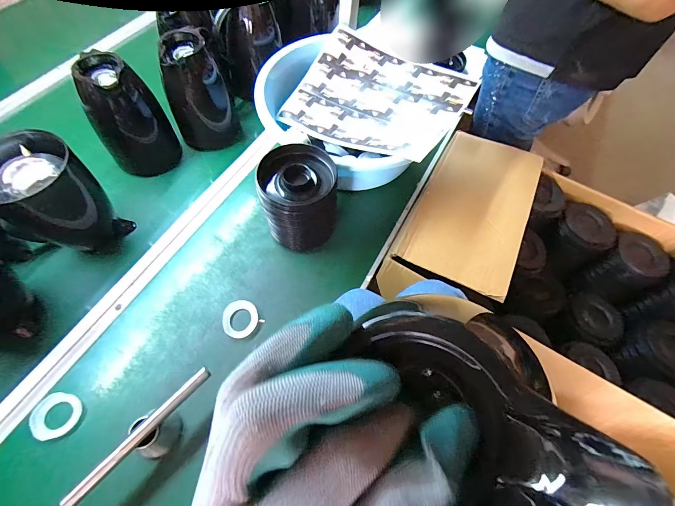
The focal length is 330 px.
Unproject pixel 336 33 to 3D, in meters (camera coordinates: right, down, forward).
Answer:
(-0.002, -0.475, 0.708)

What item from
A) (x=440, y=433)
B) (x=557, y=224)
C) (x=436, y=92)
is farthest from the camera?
(x=557, y=224)

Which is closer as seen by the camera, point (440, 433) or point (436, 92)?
point (440, 433)

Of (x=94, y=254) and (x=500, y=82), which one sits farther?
(x=500, y=82)

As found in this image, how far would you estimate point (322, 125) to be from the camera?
66.3 centimetres

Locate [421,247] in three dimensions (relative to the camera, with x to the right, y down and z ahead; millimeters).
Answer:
(155, -10, 606)

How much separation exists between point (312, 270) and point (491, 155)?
1.530 ft

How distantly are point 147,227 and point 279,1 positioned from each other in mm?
546

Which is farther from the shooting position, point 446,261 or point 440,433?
point 446,261

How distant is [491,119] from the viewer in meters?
0.81

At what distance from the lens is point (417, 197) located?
0.69 meters

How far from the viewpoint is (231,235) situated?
62.4 cm

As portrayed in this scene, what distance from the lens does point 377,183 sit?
2.081 feet

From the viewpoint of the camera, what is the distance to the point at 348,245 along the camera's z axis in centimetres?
66.3

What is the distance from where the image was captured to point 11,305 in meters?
0.50

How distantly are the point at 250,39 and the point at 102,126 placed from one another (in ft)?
1.16

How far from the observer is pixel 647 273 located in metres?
0.68

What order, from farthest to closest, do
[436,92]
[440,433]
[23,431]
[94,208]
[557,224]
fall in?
[557,224] > [436,92] > [94,208] > [23,431] > [440,433]

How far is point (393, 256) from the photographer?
587 mm

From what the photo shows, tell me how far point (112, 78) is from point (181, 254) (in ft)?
1.03

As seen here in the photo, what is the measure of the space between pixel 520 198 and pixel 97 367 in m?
0.81

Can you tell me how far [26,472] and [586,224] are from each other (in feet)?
3.48

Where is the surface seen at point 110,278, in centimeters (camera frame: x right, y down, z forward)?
(-40.8, 4.6, 58.9)
